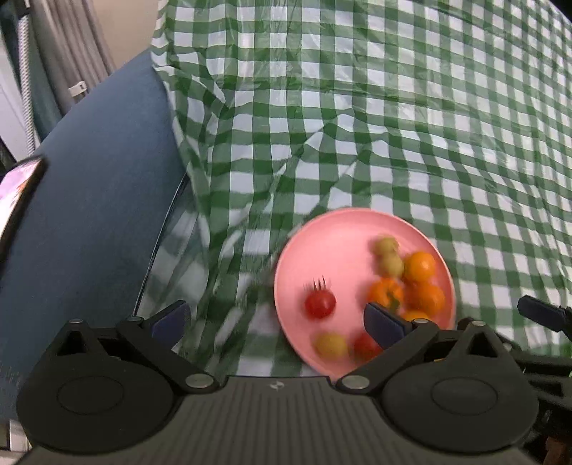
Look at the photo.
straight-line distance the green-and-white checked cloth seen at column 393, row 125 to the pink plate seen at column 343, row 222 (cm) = 26.1
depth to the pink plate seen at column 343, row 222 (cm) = 30.3
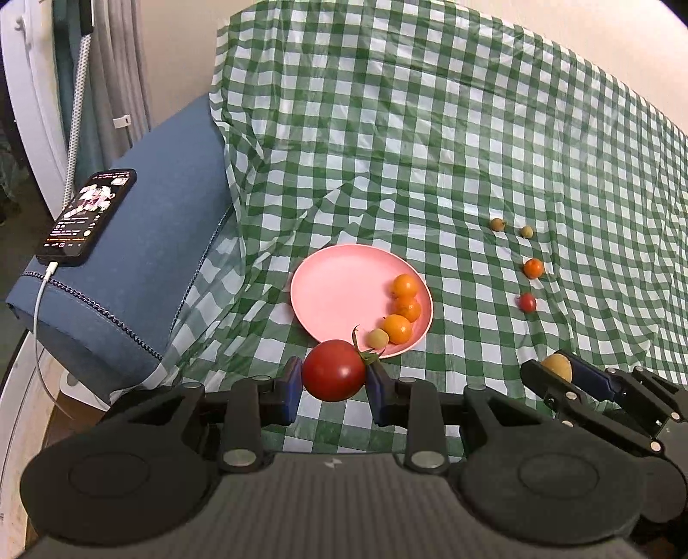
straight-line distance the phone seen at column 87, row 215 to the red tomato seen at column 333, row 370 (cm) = 32.4
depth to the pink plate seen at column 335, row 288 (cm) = 45.7
